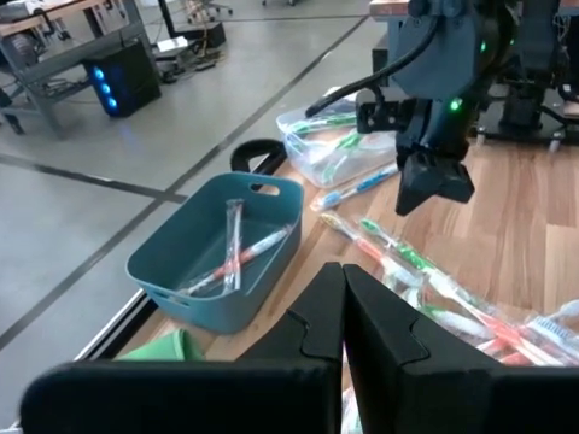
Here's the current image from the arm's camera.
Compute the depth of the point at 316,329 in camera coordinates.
approximately 68 mm
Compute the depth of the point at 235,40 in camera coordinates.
approximately 4677 mm
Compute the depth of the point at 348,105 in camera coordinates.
approximately 776 mm
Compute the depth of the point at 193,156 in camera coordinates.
approximately 2618 mm
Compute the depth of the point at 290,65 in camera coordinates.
approximately 3723 mm
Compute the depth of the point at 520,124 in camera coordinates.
approximately 617 mm
